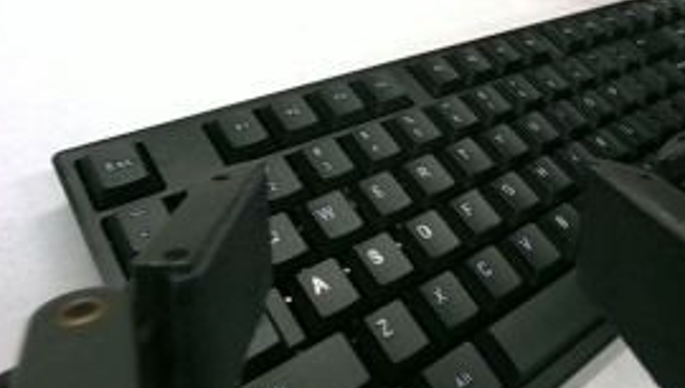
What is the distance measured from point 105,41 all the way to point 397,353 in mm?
168

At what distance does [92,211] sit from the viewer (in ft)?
0.505

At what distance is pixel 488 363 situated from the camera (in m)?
0.152

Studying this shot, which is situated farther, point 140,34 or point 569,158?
point 140,34

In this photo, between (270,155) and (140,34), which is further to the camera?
(140,34)

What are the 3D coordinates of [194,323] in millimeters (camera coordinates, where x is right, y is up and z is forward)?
(-18, -16, 72)

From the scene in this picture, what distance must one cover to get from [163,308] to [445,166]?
13.4cm

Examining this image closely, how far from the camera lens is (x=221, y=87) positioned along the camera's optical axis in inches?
8.60

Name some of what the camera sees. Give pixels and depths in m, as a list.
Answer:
- keyboard (455, 148): 0.190 m

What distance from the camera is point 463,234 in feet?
0.566

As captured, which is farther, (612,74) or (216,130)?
(612,74)

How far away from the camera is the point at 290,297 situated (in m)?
0.151

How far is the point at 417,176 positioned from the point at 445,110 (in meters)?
0.036

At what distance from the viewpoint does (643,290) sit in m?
0.080

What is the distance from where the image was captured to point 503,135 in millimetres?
199

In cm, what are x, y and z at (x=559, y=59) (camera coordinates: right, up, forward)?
(10.1, 6.2, 24.5)

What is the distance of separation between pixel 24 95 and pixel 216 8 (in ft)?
0.295

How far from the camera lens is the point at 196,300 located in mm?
71
